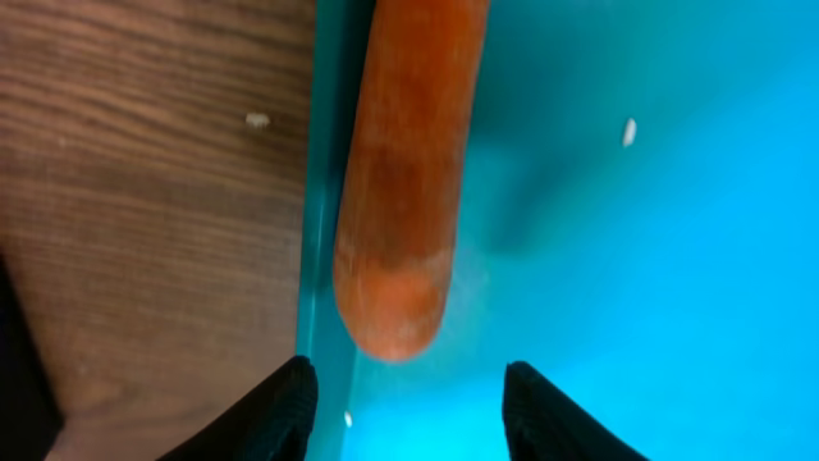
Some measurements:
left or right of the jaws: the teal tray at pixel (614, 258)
Right.
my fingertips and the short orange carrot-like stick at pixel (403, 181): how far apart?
4.5 centimeters.
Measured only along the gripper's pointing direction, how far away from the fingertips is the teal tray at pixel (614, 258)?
3.1 centimeters.
